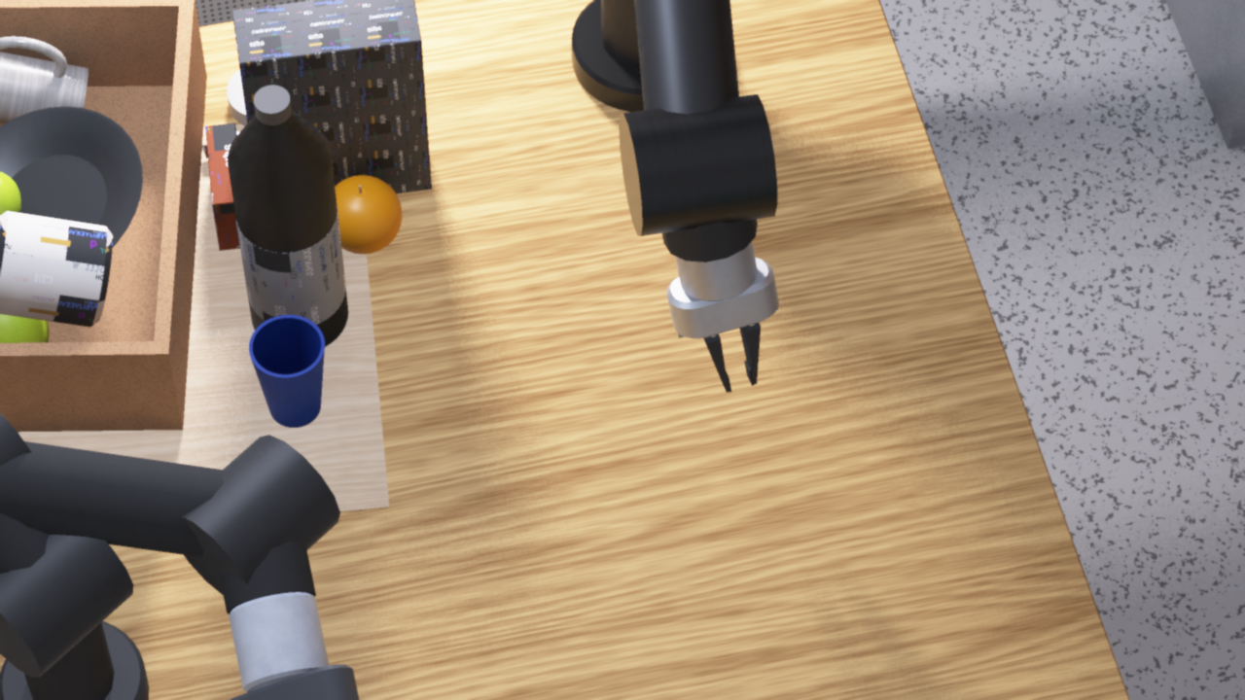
What's the distance to point column 667, row 645 from the camera position, in m?
About 2.75 m.
Camera distance of the box at pixel column 221, row 184, in m?
About 2.93 m.
how far away is the cup at pixel column 290, row 367 from the camera in this shot
Use m.
About 2.87 m.
Work out how far the plate at pixel column 73, row 166 is from the camera's viewpoint. Use m.
About 2.94 m.
Can you tell if point column 200, row 450 is more than 7 m away from the camera? Yes or no?
No.
Estimate how far the cup at pixel column 290, row 367 lies from the box at pixel column 221, row 184 in the physical scene. Use m.
About 0.19 m.
Point column 6, row 337 — depth, in m?
About 2.82 m.
What depth would a depth sensor at the camera report for point column 785, row 155, in m?
About 3.04 m.
